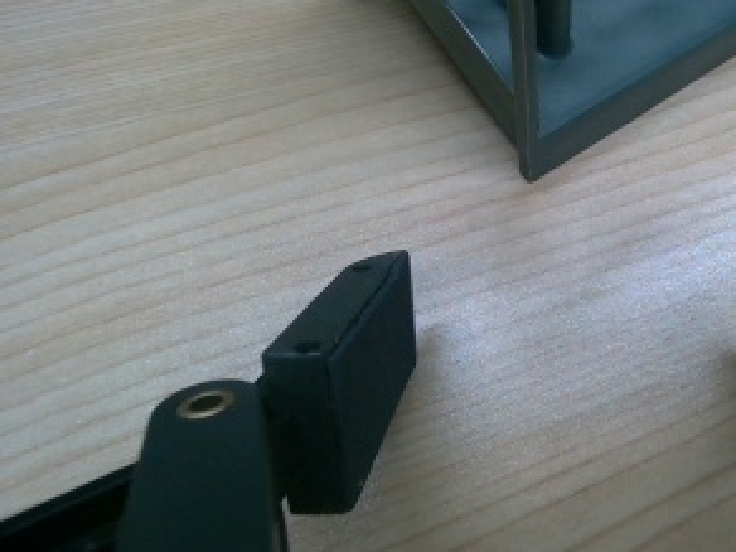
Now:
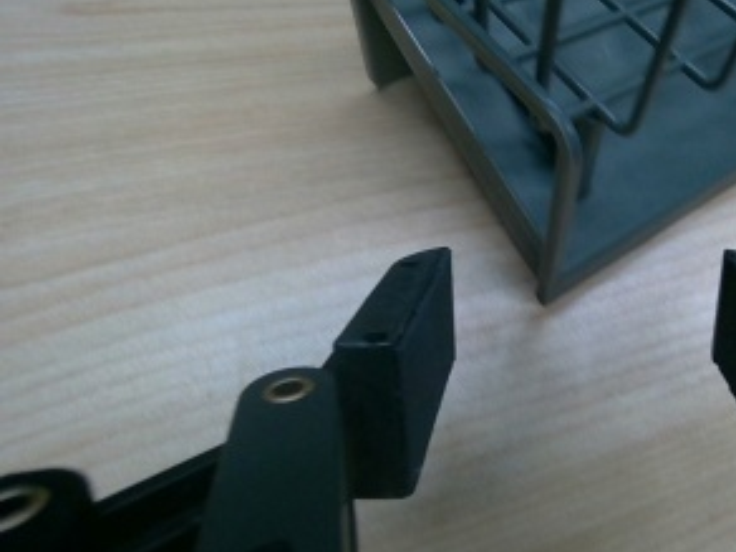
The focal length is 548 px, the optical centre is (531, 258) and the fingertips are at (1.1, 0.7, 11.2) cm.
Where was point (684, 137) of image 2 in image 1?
out of view
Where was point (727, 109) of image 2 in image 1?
out of view
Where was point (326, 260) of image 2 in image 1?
[289, 155]
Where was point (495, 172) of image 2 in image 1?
[463, 31]
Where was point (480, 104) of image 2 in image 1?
out of view
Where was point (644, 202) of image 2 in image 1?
[635, 60]
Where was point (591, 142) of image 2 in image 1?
out of view
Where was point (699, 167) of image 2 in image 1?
[699, 19]
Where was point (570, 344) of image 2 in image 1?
[561, 221]
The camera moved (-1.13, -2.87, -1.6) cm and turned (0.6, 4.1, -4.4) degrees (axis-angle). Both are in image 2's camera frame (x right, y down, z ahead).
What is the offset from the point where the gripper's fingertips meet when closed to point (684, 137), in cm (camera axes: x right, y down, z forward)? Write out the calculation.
In image 1: out of view, so can't triangulate
Depth ≈ 15.4 cm
Right of the camera = (x − centre x) × depth ÷ focal length = (684 − 531) × 15.4 ÷ 548 = 4.3 cm
Down from the camera = (y − centre y) × depth ÷ focal length = (137 − 258) × 15.4 ÷ 548 = -3.4 cm
From the fingertips = (right, down, depth) − fingertips = (4.3, -3.4, 15.4) − (1.1, 0.7, 11.2) = (3.2, -4.1, 4.2) cm
Is that point where the fingertips would close? no
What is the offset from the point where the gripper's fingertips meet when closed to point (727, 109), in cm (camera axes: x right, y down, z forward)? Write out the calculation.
In image 1: out of view, so can't triangulate
Depth ≈ 16.1 cm
Right of the camera = (x − centre x) × depth ÷ focal length = (727 − 531) × 16.1 ÷ 548 = 5.8 cm
Down from the camera = (y − centre y) × depth ÷ focal length = (109 − 258) × 16.1 ÷ 548 = -4.4 cm
From the fingertips = (right, down, depth) − fingertips = (5.8, -4.4, 16.1) − (1.1, 0.7, 11.2) = (4.7, -5.1, 4.9) cm
Is that point where the fingertips would close? no
